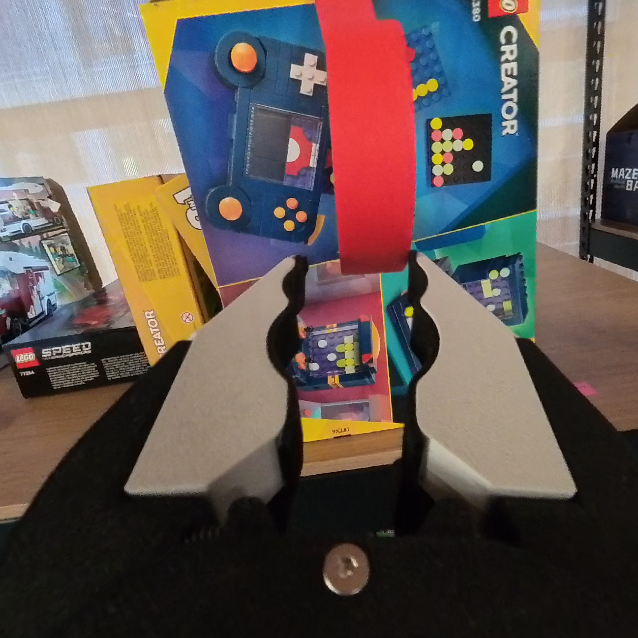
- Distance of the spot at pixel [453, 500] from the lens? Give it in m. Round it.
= 0.06
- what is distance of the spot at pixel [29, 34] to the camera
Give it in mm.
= 707
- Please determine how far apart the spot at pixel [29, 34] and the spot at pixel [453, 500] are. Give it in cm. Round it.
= 97
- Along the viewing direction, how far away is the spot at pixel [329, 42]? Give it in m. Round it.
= 0.11
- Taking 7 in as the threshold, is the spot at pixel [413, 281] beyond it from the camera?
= No
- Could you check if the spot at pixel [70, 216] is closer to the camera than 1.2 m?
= Yes
